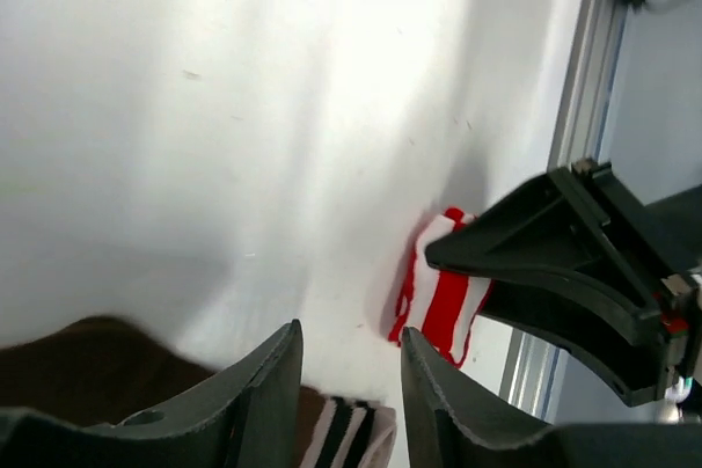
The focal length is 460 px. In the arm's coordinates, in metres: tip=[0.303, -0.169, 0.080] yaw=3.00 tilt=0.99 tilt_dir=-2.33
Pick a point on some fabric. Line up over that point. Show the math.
Fabric: at (438, 301)
Going straight down, the gripper lands at: (252, 304)
Error right in the image ≈ 0.098 m
Error up in the image ≈ -0.006 m
Image right, in the arm's axes = (cos(yaw), sin(yaw)) = (cos(3.00), sin(3.00)) = (-0.990, 0.141)
Image up, in the arm's axes = (-sin(yaw), cos(yaw)) = (-0.141, -0.990)
Move = error right × image right + error up × image up = 0.098 × (-0.990, 0.141) + (-0.006) × (-0.141, -0.990) = (-0.096, 0.020) m
Target = tip + move = (0.303, -0.169) + (-0.096, 0.020) = (0.207, -0.149) m
Distance to move = √((-0.096)² + 0.020²) = 0.098 m
Lined up before the move (within 0.02 m)? 0.098 ≥ 0.02, so no
